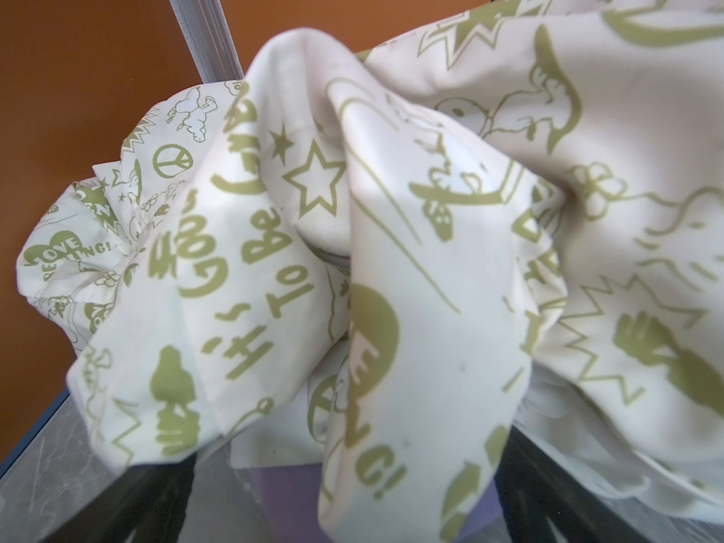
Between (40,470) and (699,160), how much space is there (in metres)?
0.316

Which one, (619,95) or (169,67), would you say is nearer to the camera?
(619,95)

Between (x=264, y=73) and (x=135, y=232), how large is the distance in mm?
247

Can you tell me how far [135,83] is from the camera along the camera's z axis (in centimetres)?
30.6

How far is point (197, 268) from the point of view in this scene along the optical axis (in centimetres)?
6.1

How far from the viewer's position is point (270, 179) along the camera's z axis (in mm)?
73

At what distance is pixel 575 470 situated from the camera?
0.093 metres

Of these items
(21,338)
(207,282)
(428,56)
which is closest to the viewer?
(207,282)

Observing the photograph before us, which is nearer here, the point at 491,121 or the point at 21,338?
the point at 491,121

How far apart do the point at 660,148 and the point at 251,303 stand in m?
0.090

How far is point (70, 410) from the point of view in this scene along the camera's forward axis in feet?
0.666

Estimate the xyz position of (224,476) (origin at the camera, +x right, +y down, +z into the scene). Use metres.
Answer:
(-0.075, 0.105, 0.164)

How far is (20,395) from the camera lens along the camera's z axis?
225 millimetres

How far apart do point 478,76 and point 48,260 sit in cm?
30.2

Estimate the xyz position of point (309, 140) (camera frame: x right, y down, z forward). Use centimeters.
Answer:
(-1.3, -3.0, 7.4)

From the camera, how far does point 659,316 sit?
69mm

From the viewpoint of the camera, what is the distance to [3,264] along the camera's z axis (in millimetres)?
213

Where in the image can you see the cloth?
(283, 489)
